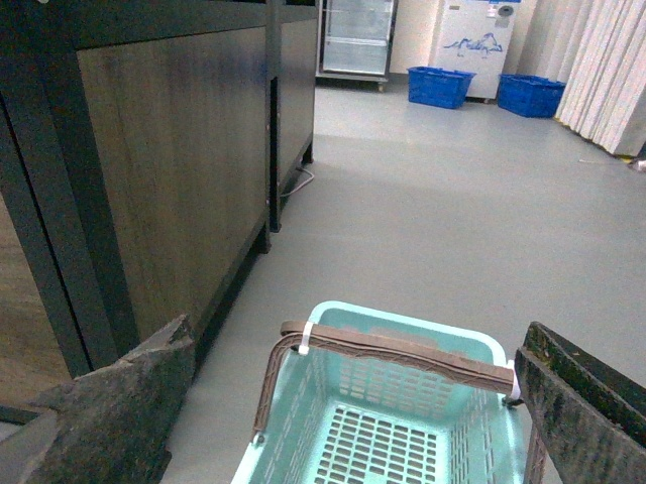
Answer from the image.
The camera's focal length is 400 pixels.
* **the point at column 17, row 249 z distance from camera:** 398 millimetres
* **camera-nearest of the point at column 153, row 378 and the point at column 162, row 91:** the point at column 153, row 378
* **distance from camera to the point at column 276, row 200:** 1118 millimetres
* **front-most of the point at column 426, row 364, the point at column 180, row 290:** the point at column 426, row 364
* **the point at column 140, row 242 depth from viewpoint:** 468 millimetres
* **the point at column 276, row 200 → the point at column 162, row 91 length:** 649 millimetres
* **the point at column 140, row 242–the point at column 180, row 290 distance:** 141 millimetres
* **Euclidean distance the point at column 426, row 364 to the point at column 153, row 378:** 364 millimetres
